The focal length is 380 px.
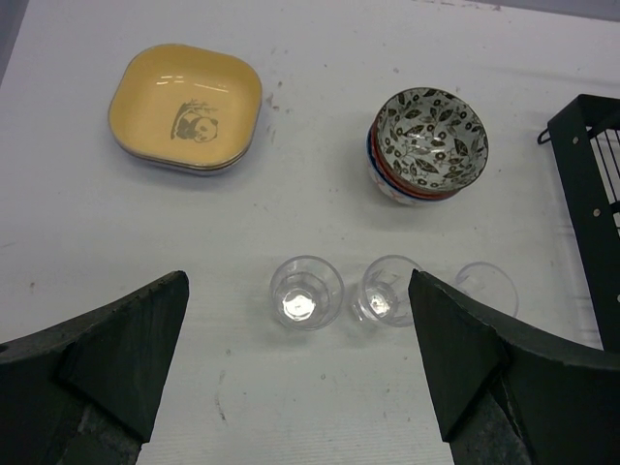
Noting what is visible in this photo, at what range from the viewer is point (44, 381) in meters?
0.072

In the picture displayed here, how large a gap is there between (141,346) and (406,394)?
12.40 inches

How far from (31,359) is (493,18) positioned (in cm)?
71.3

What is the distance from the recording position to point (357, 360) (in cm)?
37.0

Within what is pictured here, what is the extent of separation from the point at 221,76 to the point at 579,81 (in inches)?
20.84

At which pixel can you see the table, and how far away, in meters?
(87, 242), 0.368 meters

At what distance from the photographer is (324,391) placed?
0.355 m

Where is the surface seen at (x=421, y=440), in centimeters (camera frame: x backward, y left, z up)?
(-35.4, -10.0, -19.4)

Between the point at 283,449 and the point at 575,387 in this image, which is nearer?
the point at 575,387

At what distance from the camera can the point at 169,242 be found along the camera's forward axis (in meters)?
0.381

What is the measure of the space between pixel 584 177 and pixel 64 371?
51.6cm

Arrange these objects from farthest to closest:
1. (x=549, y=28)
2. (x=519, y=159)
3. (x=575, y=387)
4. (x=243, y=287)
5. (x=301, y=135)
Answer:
(x=549, y=28), (x=519, y=159), (x=301, y=135), (x=243, y=287), (x=575, y=387)

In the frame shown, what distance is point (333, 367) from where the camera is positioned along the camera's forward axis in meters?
0.365

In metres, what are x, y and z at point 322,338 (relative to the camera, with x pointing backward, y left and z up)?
(-0.372, -0.006, -0.102)

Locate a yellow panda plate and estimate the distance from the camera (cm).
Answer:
(186, 107), 42.2 cm

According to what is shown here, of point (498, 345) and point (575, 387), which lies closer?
point (575, 387)

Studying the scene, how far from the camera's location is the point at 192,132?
0.414 metres

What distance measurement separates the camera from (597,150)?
51.3 cm

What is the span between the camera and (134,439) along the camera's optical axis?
0.107 metres
